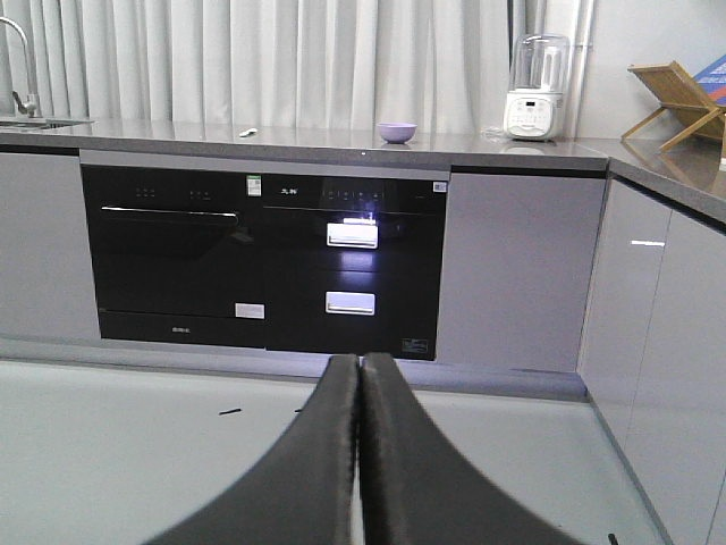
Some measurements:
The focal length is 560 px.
Q: Given the wooden rack located at <681, 97> and the surface at <672, 227>, return the one farther from the camera.
A: The wooden rack located at <681, 97>
Q: Checking: how far is the wooden rack located at <681, 97> from the bowl located at <397, 131>, in m? Roughly is fine.
A: Approx. 1.0 m
Q: Give an estimate of the distance between the white blender located at <537, 87> and the surface at <584, 511>. [m] Roughly is fine.
A: Approx. 1.4 m
Q: what's the real distance the surface at <53, 369> to the surface at <672, 227>
[m] Roughly is fine.
A: Approx. 2.0 m
